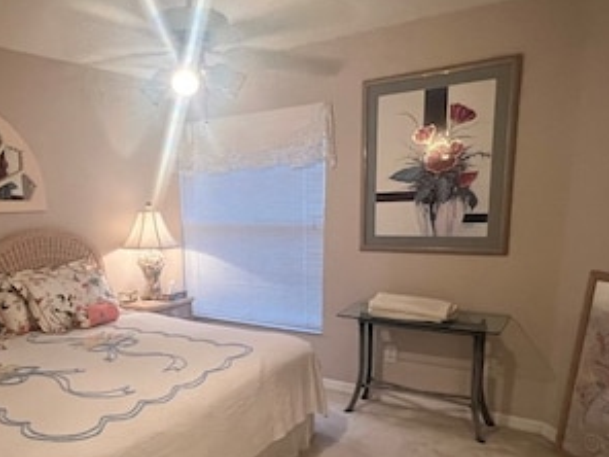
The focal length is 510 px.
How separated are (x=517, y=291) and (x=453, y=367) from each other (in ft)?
2.00

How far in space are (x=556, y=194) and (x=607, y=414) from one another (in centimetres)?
117

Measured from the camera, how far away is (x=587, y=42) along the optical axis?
10.0 ft

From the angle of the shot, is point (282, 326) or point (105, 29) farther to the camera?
point (282, 326)

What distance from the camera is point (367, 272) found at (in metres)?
3.65

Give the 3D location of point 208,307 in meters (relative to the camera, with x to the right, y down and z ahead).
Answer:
(-0.86, 0.71, 4.34)

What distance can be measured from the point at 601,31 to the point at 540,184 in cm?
74

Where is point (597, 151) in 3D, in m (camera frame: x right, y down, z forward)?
(1.38, -0.33, 2.94)

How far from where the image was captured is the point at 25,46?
3.17m

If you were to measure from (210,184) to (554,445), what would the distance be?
115 inches

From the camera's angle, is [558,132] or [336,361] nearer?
[558,132]

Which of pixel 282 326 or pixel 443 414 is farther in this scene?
pixel 282 326

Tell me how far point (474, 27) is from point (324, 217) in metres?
1.39

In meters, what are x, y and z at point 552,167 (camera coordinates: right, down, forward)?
(1.27, -0.28, 3.15)

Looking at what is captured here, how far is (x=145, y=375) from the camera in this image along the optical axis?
2116 mm

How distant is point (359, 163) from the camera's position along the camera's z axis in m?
3.64

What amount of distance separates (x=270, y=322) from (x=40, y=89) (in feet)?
7.86

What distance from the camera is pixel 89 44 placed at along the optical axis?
323 centimetres

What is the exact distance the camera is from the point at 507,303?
327 cm

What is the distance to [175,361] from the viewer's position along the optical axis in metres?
2.32

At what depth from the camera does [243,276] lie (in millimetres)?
4160
